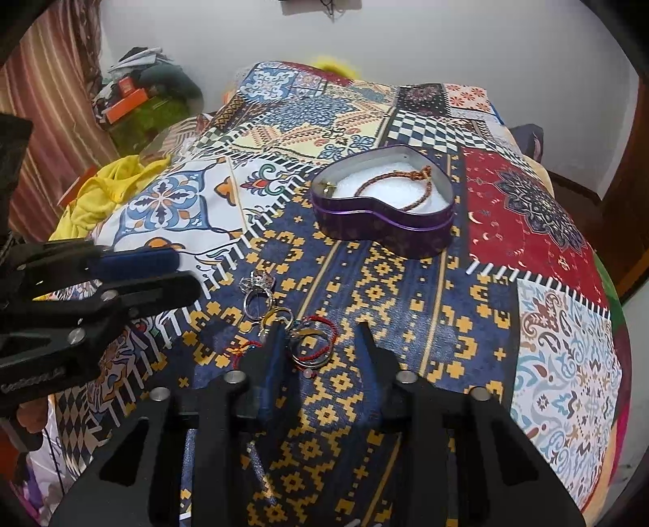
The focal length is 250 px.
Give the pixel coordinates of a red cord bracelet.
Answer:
(320,345)

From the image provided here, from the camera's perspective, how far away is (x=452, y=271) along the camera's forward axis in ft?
0.450

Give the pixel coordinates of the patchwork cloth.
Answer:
(547,324)

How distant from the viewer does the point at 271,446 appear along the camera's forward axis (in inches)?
3.56

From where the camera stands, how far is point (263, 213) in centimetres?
20.2

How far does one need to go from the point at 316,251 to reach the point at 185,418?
130mm

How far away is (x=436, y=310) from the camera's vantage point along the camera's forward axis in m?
0.123

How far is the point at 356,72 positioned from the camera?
102.4 centimetres

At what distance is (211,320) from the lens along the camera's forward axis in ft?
0.460

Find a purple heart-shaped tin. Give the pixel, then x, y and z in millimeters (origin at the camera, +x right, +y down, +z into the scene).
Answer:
(385, 233), at (43, -22, 151)

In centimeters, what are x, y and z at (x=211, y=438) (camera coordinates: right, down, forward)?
(-2.8, 4.5, 5.1)

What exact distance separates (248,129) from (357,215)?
0.759ft

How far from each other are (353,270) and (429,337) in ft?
0.200

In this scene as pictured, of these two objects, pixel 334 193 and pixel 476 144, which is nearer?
pixel 334 193

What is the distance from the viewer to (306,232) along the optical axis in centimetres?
18.7

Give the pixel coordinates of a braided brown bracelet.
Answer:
[400, 187]

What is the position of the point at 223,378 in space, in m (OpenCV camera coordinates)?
(-0.032, 0.038, 0.076)

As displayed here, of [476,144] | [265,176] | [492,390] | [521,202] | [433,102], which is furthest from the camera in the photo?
[433,102]

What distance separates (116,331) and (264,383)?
0.062 meters

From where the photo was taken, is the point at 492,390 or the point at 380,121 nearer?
the point at 492,390

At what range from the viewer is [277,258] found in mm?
172
